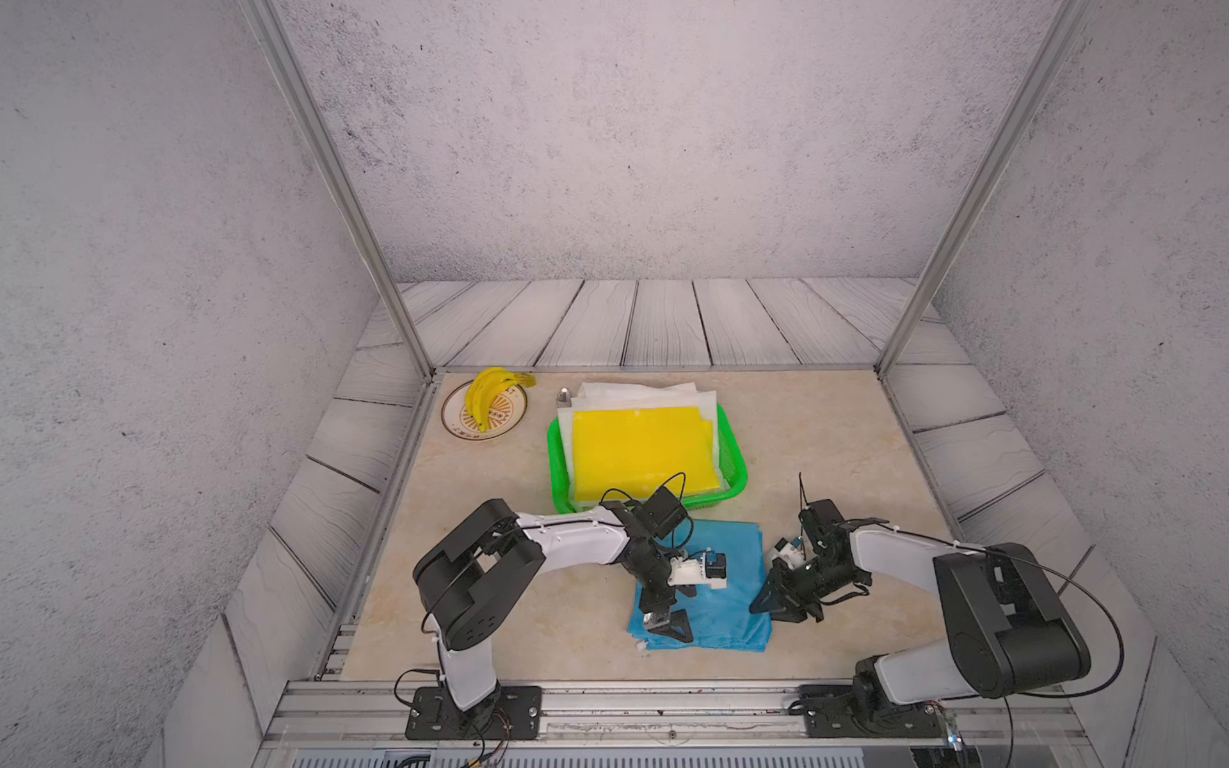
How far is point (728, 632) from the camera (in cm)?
81.3
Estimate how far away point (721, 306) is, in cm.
113.8
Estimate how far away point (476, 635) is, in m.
0.486
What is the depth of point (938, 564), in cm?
49.3
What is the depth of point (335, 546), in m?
0.891
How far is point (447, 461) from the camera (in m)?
1.067
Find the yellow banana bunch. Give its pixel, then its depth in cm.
(487, 383), 112.4 cm
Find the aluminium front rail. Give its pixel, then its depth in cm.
(762, 720), 74.3 cm
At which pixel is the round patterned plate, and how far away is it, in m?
(507, 410), 1.146 m
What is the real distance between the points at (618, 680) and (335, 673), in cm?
47.6
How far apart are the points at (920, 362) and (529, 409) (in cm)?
92.2
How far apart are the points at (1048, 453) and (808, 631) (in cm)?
48.9
